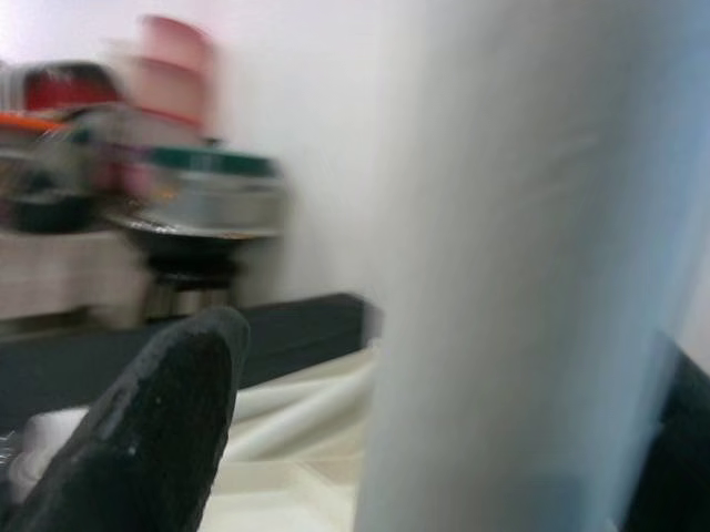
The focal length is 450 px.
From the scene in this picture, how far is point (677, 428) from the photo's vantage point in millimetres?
63

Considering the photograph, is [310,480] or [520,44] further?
[310,480]

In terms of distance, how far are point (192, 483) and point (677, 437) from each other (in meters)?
0.072

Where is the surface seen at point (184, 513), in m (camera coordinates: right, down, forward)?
(-0.025, 0.036, 0.066)

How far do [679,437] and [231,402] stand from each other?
73 millimetres

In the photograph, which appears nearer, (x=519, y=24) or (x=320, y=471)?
(x=519, y=24)

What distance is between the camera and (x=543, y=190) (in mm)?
65

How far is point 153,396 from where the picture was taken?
0.063 meters

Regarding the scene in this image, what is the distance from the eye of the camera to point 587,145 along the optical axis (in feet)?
0.213

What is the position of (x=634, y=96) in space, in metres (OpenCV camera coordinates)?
(0.041, -0.026, 0.065)

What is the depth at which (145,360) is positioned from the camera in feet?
0.228

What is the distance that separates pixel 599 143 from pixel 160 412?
7.4 centimetres

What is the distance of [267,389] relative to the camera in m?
0.491

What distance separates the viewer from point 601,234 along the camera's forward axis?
0.212 ft

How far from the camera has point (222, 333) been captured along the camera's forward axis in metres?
0.084

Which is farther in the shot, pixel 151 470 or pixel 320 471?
pixel 320 471
